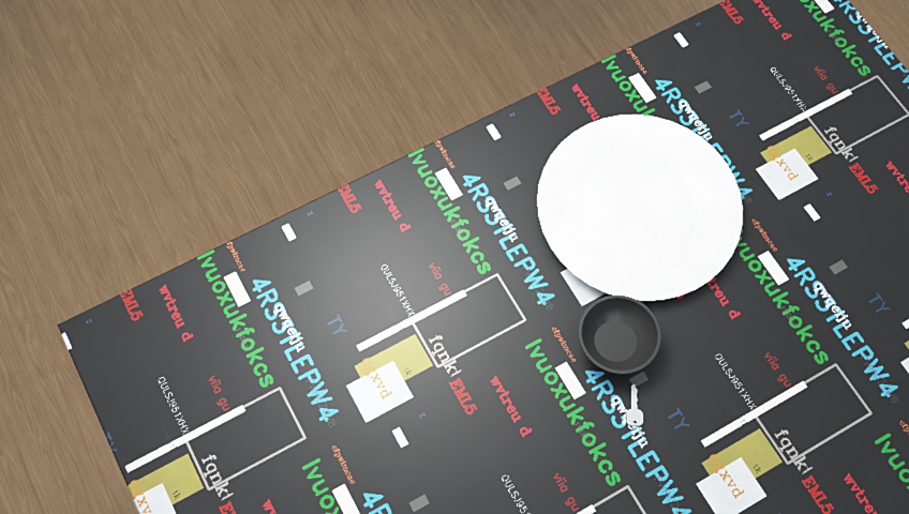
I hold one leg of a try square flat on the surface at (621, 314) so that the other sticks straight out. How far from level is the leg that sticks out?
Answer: 45 degrees
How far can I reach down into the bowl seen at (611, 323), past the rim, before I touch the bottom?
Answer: 28 millimetres
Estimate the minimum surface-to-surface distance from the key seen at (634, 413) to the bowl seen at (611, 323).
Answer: 19 millimetres
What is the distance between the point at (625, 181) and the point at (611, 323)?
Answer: 184 millimetres
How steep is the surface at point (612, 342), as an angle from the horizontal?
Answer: 0 degrees
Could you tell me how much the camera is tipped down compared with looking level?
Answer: 68 degrees
